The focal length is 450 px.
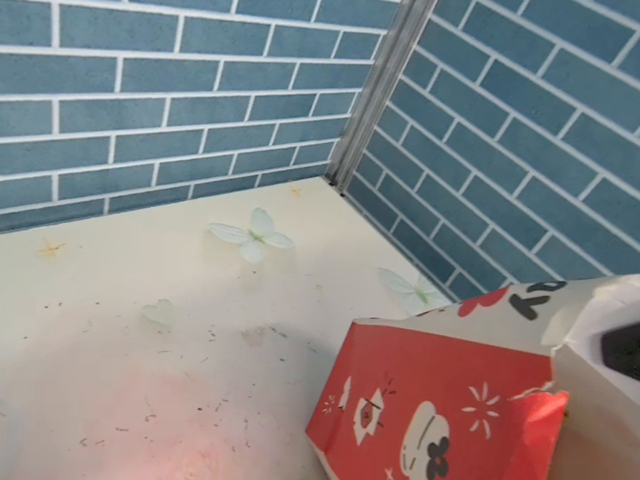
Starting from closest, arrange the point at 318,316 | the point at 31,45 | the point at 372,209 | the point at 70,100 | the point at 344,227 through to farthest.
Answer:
the point at 31,45
the point at 70,100
the point at 318,316
the point at 344,227
the point at 372,209

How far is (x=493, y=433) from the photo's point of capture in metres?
0.19

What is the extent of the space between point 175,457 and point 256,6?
1.467 feet

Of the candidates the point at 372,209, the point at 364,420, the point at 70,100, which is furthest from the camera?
the point at 372,209

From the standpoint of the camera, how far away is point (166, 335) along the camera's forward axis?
420 millimetres

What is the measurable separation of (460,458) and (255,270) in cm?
36.9

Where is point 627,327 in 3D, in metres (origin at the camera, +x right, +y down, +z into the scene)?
(0.128, 0.036, 0.210)

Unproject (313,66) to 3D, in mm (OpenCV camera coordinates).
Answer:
(-16, -218, 643)

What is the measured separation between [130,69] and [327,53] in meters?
0.29

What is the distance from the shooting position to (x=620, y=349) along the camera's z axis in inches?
8.23

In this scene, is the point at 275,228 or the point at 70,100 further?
the point at 275,228

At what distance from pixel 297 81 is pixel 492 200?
1.030 ft

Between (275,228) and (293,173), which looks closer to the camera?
(275,228)

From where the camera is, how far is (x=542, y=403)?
182 mm

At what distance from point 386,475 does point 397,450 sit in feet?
0.06

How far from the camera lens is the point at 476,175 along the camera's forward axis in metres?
0.69

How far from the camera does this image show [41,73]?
15.40 inches

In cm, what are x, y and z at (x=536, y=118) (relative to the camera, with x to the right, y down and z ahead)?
(26.4, -13.8, 62.9)

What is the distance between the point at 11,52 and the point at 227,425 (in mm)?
357

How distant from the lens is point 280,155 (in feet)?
2.30

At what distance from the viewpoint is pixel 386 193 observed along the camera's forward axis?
0.80 metres

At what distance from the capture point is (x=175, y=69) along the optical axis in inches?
19.21

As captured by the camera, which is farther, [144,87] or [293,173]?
[293,173]
